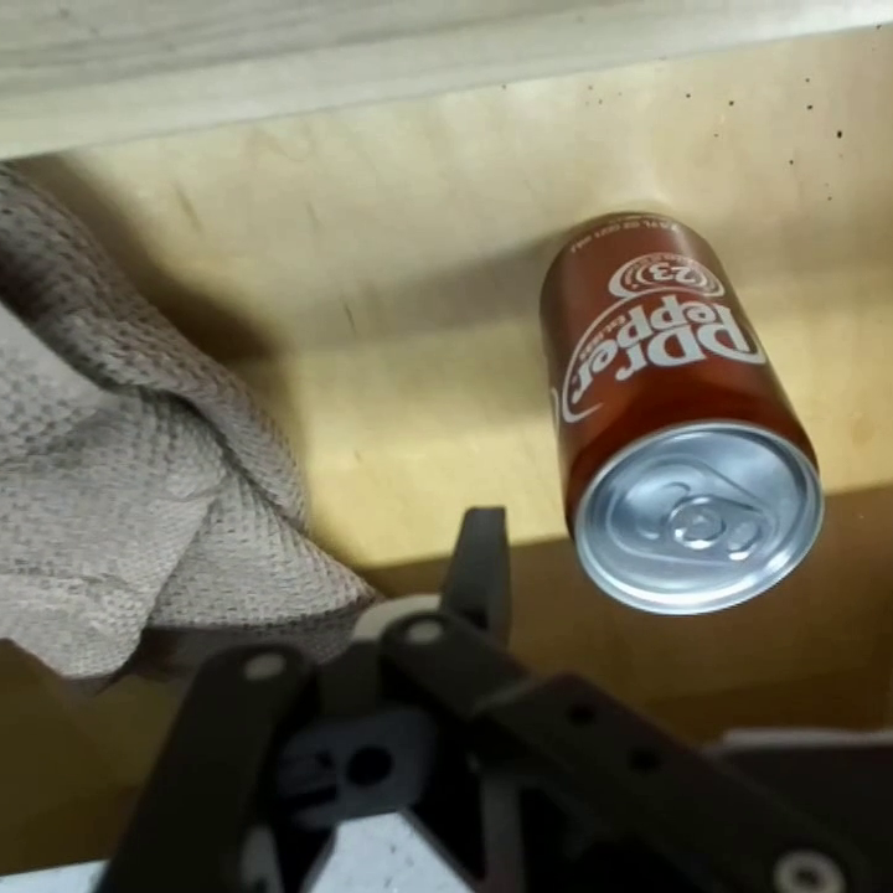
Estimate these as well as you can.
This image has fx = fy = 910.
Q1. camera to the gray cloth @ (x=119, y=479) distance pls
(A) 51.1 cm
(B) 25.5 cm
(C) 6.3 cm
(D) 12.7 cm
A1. (B)

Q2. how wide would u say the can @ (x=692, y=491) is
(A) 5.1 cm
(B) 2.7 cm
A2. (A)

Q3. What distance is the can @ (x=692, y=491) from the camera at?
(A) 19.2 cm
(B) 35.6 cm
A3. (A)

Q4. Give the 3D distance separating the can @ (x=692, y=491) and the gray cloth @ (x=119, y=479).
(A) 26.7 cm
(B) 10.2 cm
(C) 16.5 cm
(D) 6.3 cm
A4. (C)

